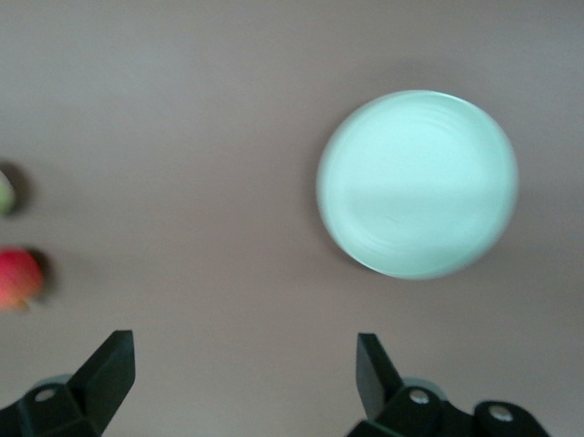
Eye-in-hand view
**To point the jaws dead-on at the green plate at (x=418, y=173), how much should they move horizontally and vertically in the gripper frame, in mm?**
The gripper should go 191 mm right and 63 mm up.

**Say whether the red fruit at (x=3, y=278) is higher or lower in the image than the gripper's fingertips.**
In the image, the red fruit at (x=3, y=278) appears higher than the gripper's fingertips.

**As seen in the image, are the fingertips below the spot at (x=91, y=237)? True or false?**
True.

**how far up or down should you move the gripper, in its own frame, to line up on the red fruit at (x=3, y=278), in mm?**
The up/down move of the end effector in its own frame that lines it up with the red fruit at (x=3, y=278) is 66 mm down.

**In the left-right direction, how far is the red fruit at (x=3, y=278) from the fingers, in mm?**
319 mm left, roughly.

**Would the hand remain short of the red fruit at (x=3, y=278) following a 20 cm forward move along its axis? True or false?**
true

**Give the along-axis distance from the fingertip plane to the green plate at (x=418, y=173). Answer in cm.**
Approximately 30.6 cm.

